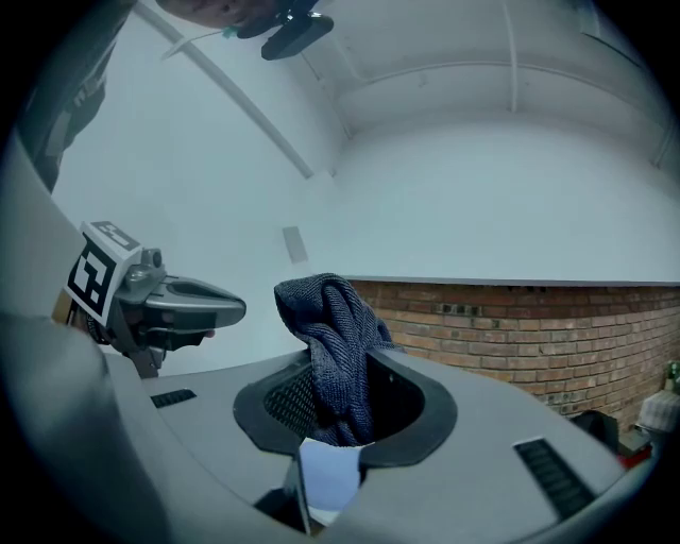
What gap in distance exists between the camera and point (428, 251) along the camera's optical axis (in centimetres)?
71.8

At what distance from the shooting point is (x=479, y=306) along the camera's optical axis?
0.63 metres

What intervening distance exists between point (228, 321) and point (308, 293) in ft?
0.40

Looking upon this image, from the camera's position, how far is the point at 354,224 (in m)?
1.02

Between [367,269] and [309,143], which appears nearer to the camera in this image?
[367,269]

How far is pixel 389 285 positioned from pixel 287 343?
2.299 feet

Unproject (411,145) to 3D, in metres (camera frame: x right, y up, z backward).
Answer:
(0.561, 1.018, -1.065)

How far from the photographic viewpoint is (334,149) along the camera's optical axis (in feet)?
4.44

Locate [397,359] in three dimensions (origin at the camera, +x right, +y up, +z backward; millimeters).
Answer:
(32, -53, -83)

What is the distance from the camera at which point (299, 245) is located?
983 millimetres

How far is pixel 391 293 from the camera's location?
0.88 m

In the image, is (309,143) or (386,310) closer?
(386,310)

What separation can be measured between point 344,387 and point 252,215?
959 millimetres

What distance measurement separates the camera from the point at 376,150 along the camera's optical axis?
1248 mm

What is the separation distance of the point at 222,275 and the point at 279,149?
93.1cm

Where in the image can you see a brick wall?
[531, 329]

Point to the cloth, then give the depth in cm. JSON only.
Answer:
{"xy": [338, 338], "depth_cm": 9.2}

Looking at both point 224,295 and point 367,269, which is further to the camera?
point 367,269

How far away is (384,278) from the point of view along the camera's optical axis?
32.64 inches
